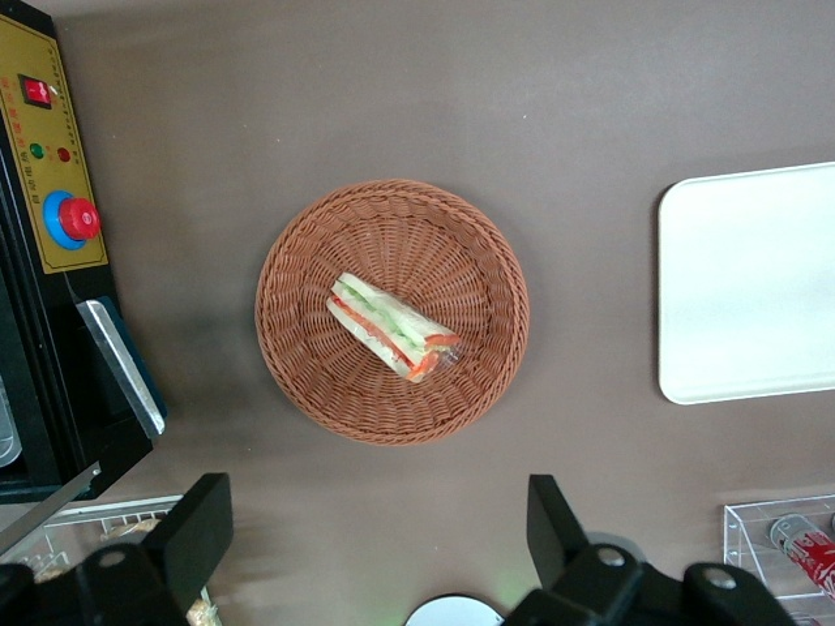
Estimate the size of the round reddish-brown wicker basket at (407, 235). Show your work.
Physical size ~ 29.2 cm
Opposite edges: (297, 216), (488, 407)
Size in pixels = sqrt((488 - 297)**2 + (407 - 216)**2) = 270 px
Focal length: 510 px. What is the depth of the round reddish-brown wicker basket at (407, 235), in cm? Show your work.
Distance = focal length * physical size / size in pixels = 510 * 29.2 / 270 = 55.2 cm
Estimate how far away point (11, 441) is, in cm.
48.9
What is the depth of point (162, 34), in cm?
52.6
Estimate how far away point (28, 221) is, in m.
0.457
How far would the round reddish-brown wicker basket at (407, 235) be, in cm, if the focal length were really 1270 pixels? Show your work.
Distance = focal length * physical size / size in pixels = 1270 * 29.2 / 270 = 137.3 cm
